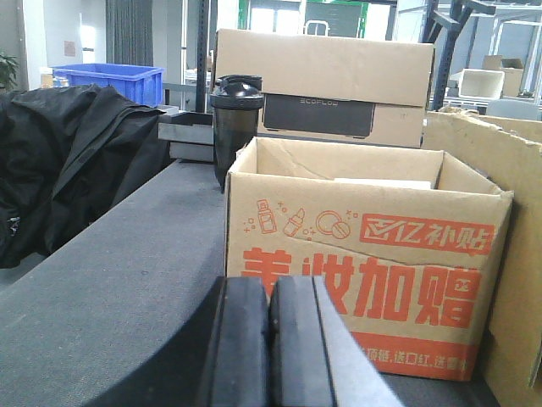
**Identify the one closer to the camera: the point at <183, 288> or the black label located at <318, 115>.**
the point at <183, 288>

